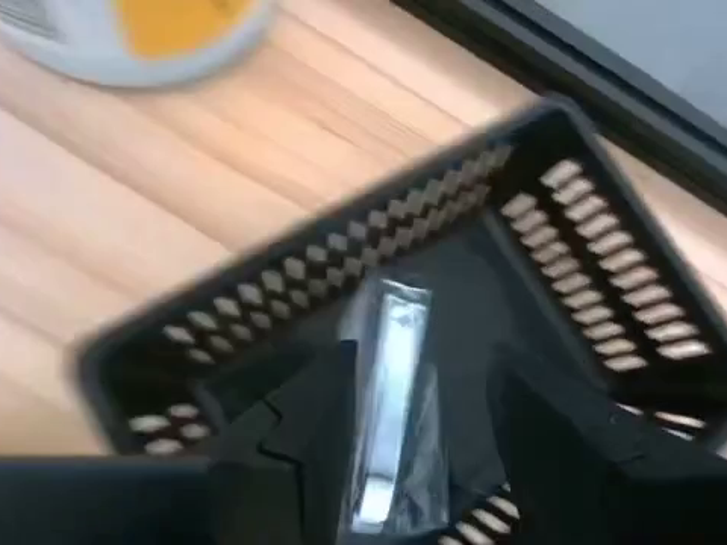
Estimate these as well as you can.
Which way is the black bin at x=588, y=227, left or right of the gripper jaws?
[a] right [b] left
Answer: [a] right
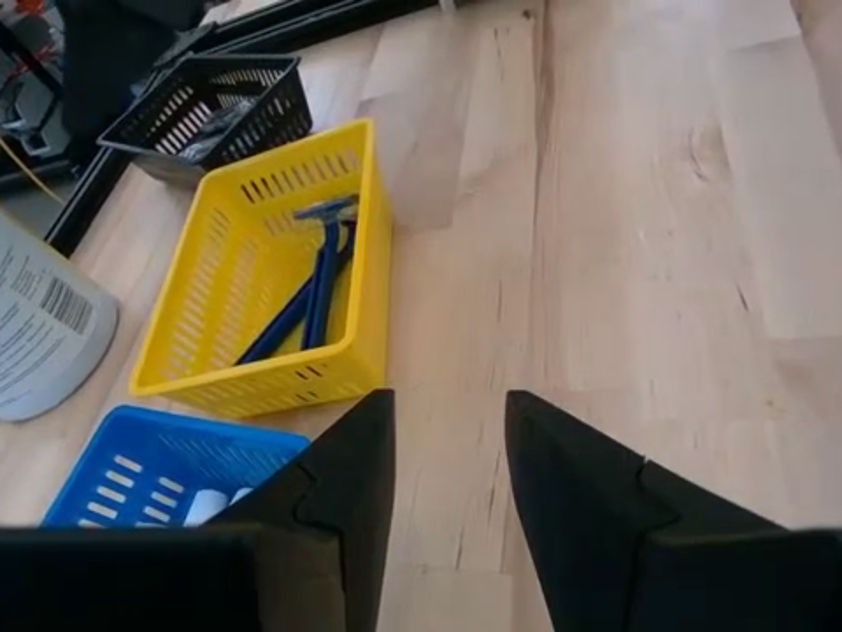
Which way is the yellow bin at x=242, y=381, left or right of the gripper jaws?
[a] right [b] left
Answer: [b] left
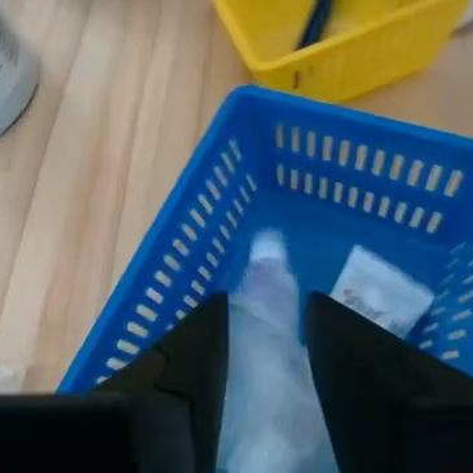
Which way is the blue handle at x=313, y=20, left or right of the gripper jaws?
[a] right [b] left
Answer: [a] right
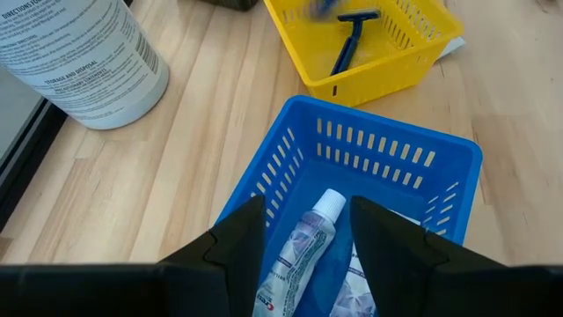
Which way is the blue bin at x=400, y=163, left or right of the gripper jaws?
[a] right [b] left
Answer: [a] right
